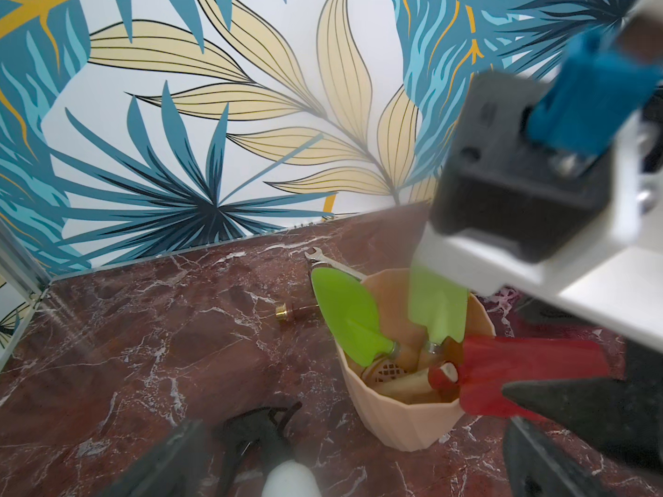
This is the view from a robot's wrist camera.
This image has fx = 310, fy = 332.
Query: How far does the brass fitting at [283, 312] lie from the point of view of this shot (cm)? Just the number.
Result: 42.7
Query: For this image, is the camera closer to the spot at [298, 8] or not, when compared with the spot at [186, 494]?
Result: No.
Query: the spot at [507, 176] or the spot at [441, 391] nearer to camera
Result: spot at [507, 176]
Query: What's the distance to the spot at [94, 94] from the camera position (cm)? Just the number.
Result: 45.0
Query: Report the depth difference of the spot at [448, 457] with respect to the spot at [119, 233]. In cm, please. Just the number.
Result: -26.7
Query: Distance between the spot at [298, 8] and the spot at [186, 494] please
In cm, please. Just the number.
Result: 51.9
